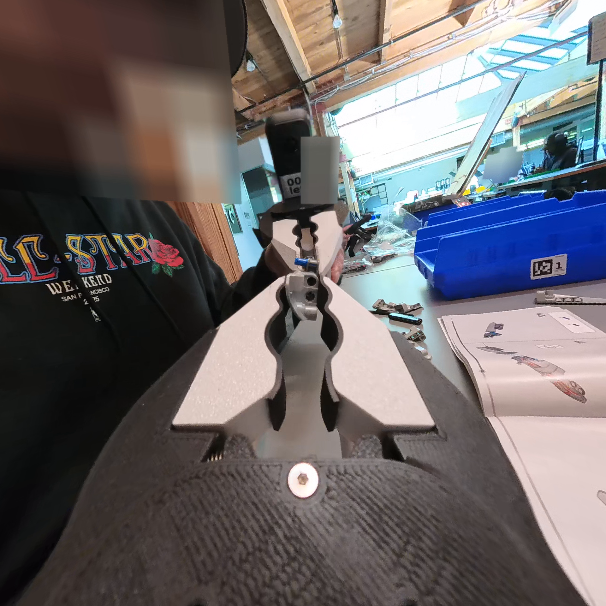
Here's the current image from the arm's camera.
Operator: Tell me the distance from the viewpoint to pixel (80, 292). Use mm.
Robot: ~226 millimetres
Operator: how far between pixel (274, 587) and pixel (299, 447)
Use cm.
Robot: ~18.4 centimetres
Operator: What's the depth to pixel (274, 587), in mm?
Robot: ~38 millimetres
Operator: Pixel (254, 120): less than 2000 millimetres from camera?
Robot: no
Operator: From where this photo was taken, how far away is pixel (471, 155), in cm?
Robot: ~118.2 centimetres
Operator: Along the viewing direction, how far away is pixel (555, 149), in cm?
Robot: ~335.5 centimetres
